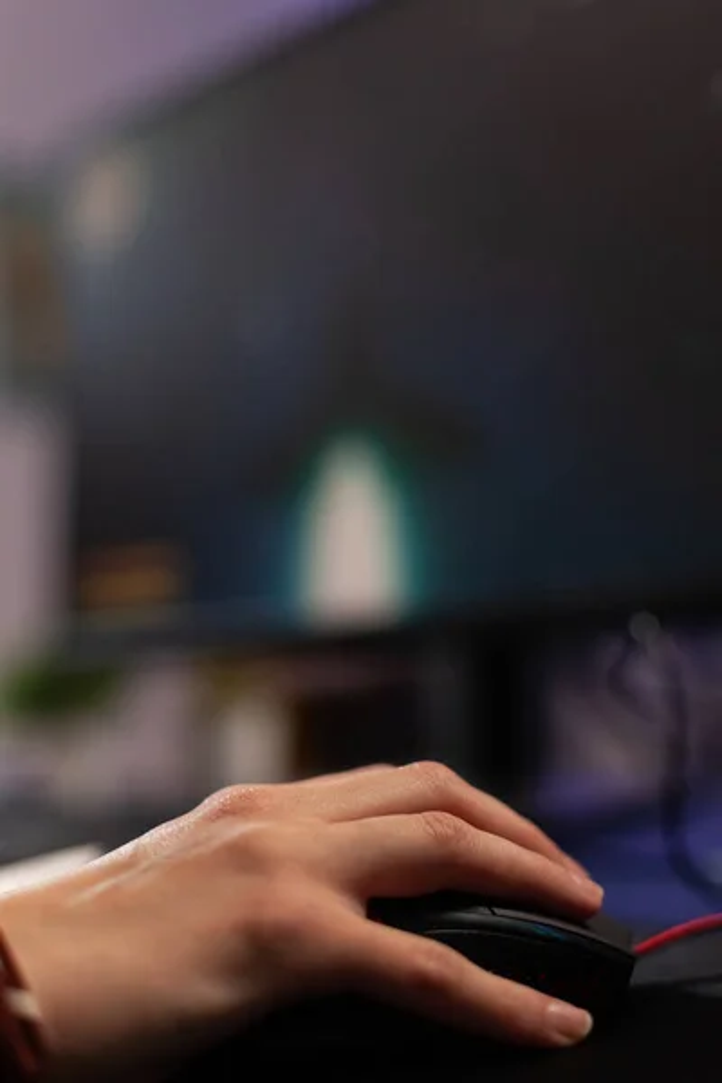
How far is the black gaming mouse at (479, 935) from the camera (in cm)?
62.8
